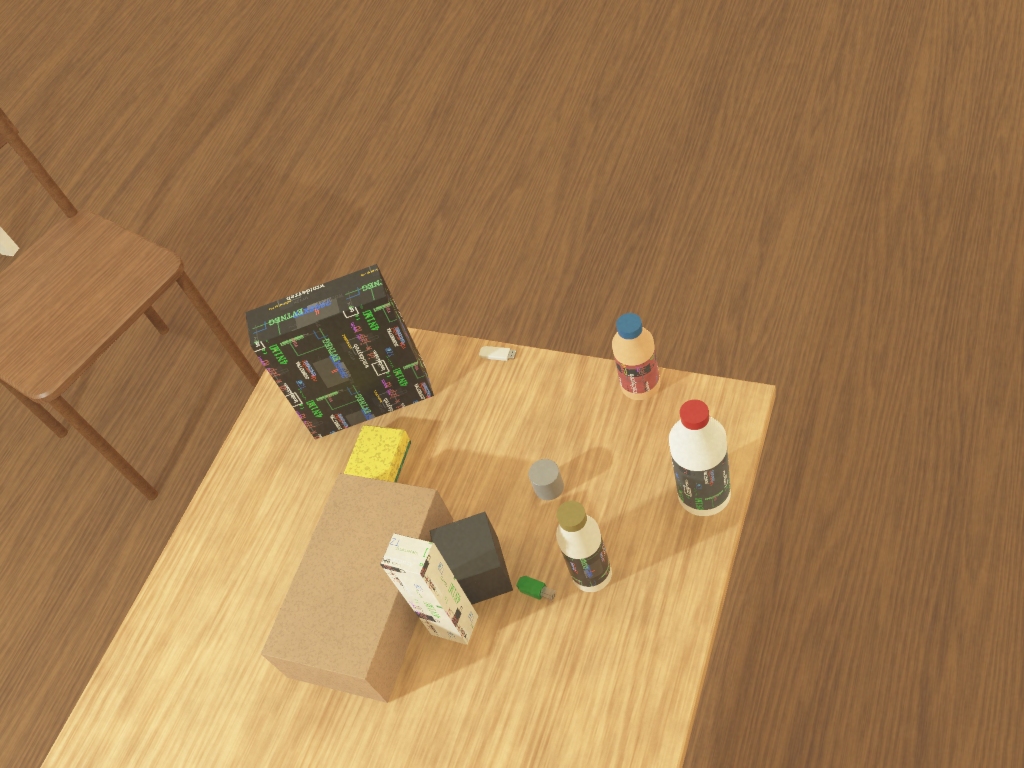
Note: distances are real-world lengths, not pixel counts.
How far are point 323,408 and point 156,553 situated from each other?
126.7 centimetres

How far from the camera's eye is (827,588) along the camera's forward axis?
198.9cm

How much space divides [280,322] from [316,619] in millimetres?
350

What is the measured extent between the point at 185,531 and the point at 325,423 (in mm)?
228

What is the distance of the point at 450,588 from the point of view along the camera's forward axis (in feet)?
3.52

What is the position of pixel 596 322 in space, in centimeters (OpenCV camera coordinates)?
(20.8, -15.1, 249.6)

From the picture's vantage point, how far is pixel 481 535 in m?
1.15

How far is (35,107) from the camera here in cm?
359.7

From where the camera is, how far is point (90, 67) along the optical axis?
3673 mm

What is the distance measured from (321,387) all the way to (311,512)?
0.16 meters

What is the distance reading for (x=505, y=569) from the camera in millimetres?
1166

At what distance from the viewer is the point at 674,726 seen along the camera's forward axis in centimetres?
104.6

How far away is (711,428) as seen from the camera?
1.07 metres

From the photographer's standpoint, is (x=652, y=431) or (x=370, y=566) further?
(x=652, y=431)

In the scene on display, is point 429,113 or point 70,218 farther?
point 429,113

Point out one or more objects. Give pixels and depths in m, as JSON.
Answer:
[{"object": "bottle", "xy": [635, 358], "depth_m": 1.217}, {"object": "plug", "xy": [535, 588], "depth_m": 1.153}]

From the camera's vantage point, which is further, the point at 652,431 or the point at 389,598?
the point at 652,431

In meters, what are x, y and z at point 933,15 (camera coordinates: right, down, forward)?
(1.197, -1.047, 2.878)
